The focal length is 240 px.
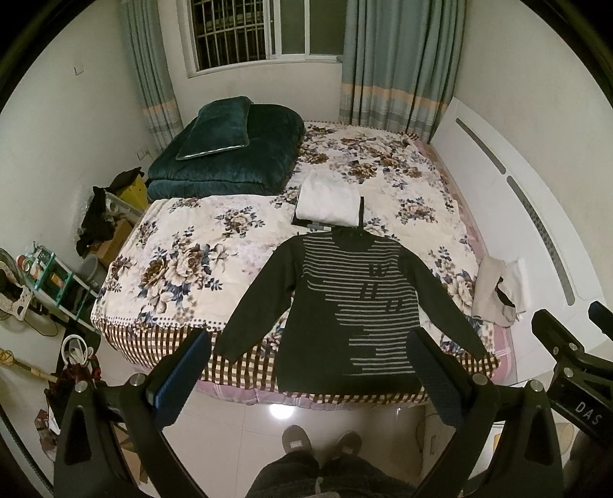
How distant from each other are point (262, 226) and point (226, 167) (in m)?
0.289

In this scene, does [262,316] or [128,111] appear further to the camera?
[128,111]

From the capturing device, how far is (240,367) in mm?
495

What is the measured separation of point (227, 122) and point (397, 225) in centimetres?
84.0

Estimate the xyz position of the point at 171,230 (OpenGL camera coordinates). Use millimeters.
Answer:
(-489, 89, -771)

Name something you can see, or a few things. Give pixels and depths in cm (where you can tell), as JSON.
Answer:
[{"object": "folded white garment", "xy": [328, 203], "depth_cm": 73.4}, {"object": "flowered bed", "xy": [184, 245], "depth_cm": 72.7}, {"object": "pillow", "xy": [220, 126], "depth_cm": 89.2}, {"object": "shelf", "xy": [50, 276]}]

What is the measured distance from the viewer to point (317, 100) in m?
1.289

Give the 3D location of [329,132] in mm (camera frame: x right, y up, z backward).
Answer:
(134, 682, -1191)

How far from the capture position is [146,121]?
1206 mm

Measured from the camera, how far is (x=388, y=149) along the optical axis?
110.6 centimetres

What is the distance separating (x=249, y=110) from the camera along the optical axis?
3.475 feet

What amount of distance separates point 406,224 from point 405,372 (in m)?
0.510

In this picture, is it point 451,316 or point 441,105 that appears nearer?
point 451,316

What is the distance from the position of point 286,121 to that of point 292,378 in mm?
1088

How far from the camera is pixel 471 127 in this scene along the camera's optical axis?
0.848m

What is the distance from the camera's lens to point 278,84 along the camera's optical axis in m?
1.207

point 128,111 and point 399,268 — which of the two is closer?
point 399,268

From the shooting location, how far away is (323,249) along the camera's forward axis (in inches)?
27.76
